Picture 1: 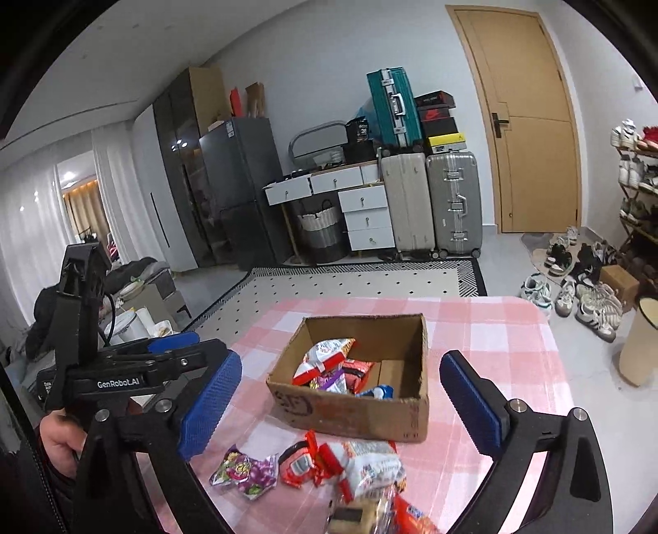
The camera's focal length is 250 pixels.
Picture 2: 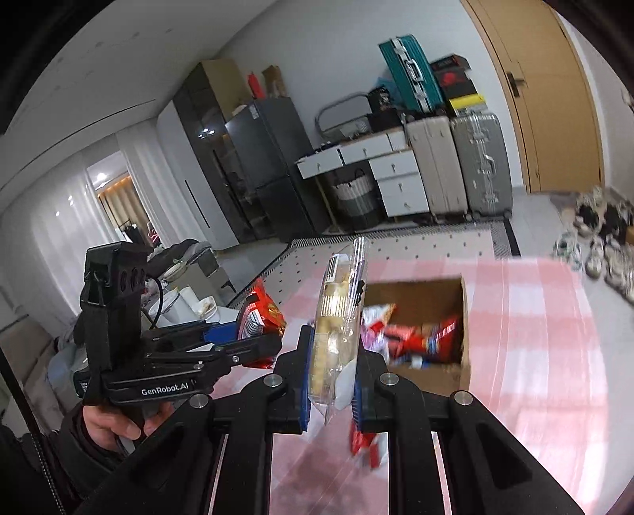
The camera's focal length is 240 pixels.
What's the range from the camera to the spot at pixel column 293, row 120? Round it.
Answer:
About 235 cm
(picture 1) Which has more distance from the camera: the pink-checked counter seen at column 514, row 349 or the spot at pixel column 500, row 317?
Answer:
The spot at pixel column 500, row 317
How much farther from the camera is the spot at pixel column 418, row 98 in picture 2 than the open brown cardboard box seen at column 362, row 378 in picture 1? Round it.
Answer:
99 cm
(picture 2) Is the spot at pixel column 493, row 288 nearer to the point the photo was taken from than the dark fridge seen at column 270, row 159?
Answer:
Yes
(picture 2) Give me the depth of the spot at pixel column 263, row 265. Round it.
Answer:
About 265 cm
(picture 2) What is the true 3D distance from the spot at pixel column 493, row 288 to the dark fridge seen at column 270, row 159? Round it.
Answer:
About 250 cm
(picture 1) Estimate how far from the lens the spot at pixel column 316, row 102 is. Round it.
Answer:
About 215 cm
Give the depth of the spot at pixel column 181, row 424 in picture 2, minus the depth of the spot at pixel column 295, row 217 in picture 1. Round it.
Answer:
-245 cm
